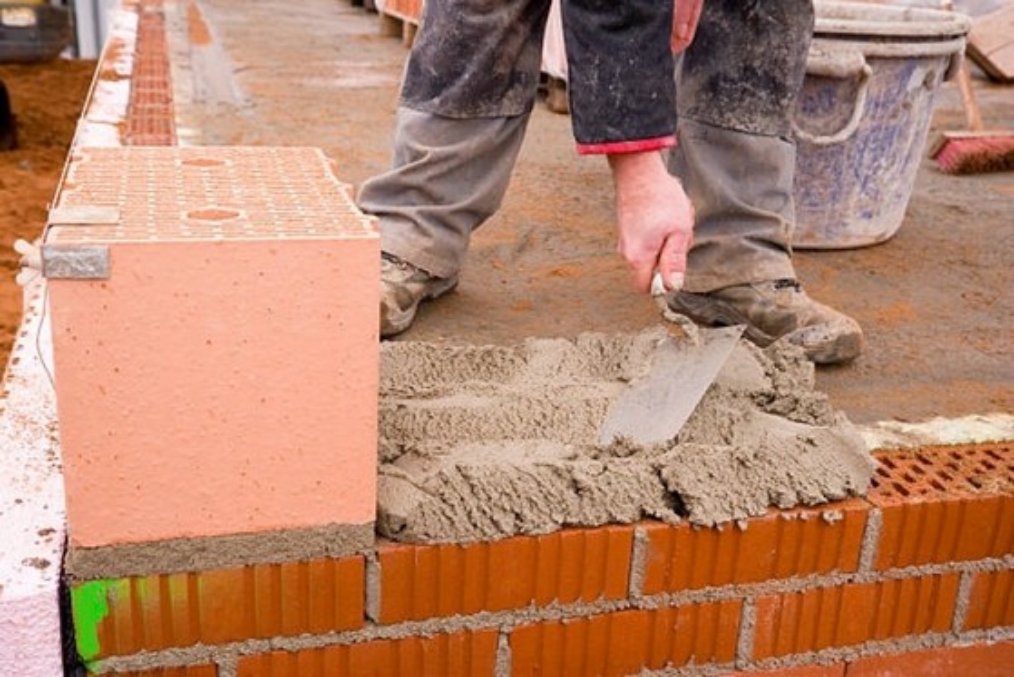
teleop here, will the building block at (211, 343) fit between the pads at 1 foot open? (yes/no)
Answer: Yes.
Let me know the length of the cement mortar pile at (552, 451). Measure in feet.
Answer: 1.4 feet.
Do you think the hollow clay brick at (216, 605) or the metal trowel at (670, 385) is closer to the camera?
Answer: The hollow clay brick.
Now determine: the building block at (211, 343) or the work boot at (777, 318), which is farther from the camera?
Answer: The work boot.
